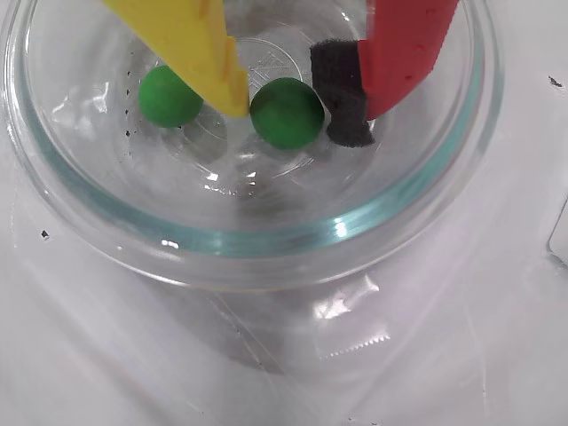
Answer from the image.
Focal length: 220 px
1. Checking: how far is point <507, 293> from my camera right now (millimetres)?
around 115 mm
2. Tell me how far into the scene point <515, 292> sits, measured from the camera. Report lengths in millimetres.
around 114 mm
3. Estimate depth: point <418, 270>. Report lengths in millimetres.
around 120 mm
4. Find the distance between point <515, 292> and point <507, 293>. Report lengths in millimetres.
around 4 mm
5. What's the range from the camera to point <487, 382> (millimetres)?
around 113 mm
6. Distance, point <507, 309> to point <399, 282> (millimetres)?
around 56 mm
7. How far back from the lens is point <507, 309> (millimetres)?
around 114 mm
